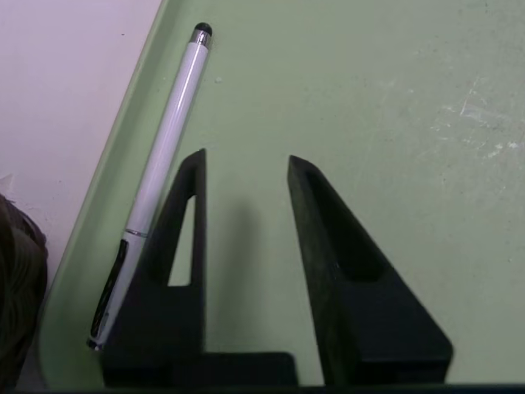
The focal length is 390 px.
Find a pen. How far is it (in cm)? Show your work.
Pixel: (187, 78)
Edges: (95, 349), (206, 24)
Size in pixels = √((206 − 95)² + (349 − 24)²) = 343 px
True size ≈ 14.3 cm
Depth = focal length × true size / size in pixels = 390 × 14.3 / 343 = 16.3 cm
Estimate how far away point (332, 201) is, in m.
0.118
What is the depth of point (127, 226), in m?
0.164
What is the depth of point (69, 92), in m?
0.182
